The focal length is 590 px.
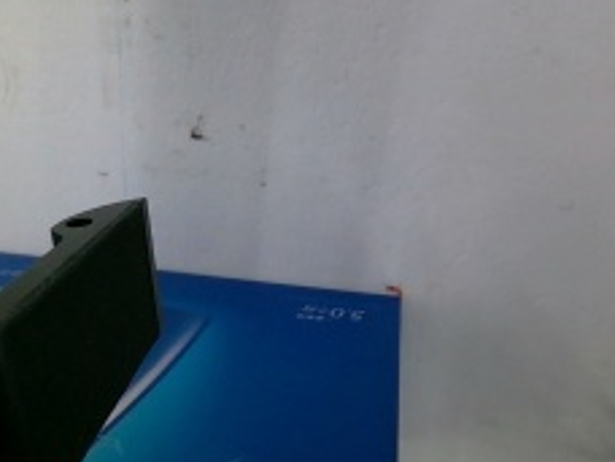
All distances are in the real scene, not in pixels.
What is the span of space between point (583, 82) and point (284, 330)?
0.621 feet

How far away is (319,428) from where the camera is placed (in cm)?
21.7

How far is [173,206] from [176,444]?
151mm

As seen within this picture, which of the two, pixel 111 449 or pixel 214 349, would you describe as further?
pixel 214 349

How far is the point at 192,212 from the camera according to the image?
1.074ft

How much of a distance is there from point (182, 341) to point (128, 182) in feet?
0.339

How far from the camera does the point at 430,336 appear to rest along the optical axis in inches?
12.95

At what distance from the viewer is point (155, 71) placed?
0.306 metres

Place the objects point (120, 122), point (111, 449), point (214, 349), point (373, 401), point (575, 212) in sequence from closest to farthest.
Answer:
point (111, 449) → point (373, 401) → point (214, 349) → point (575, 212) → point (120, 122)

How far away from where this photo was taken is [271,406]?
22.8 centimetres

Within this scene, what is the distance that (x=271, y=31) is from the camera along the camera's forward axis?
0.290m

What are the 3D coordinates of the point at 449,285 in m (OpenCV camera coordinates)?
(0.078, 0.030, 0.317)

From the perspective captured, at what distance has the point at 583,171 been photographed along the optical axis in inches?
11.29

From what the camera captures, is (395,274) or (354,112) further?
(395,274)

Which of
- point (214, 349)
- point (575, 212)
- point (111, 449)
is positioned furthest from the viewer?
point (575, 212)

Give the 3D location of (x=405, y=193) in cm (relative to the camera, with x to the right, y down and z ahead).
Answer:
(5.2, -2.0, 30.5)

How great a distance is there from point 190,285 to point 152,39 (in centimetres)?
12.9

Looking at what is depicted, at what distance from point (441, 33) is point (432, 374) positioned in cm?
18.8

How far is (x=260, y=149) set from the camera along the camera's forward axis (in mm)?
310

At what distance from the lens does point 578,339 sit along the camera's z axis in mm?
316

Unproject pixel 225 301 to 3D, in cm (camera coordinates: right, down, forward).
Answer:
(-4.2, 3.6, 31.0)
